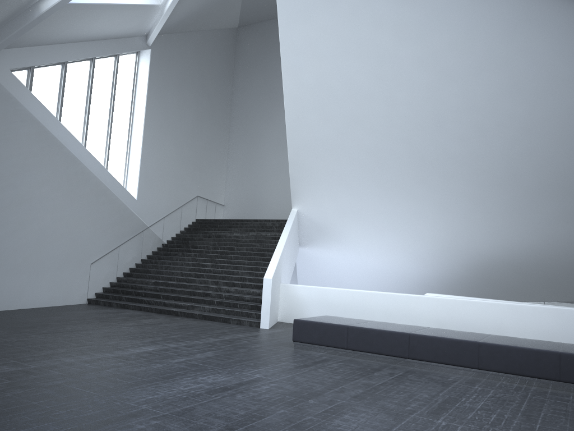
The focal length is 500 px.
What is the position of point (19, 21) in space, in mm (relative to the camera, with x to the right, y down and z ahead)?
(-5934, -4315, 11043)

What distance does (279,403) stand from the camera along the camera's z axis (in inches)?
226

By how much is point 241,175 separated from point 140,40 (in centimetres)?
970

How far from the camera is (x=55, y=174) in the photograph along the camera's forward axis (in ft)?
47.1

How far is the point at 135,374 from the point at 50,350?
2.16 metres

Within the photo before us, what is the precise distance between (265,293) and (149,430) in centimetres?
804

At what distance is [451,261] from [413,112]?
5.52 m

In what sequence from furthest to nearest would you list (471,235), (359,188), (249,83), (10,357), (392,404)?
(249,83)
(359,188)
(471,235)
(10,357)
(392,404)

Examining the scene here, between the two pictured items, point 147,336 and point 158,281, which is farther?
point 158,281

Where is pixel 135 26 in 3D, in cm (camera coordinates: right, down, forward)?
(-515, -641, 1689)

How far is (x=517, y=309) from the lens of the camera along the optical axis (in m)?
11.2

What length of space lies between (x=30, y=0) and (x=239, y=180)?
16.7 metres

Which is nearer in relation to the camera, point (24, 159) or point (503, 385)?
point (503, 385)

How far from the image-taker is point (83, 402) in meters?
5.30

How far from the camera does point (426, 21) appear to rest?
35.0 ft

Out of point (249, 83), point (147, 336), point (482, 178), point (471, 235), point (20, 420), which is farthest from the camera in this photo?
point (249, 83)

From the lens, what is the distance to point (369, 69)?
12367 mm

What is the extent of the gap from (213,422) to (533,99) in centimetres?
941

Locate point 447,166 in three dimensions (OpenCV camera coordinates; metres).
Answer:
(4.24, -1.30, 13.14)

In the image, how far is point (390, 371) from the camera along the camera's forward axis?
26.5ft

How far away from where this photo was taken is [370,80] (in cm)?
1257

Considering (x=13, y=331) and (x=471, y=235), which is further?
(x=471, y=235)

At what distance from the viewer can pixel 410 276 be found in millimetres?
17467
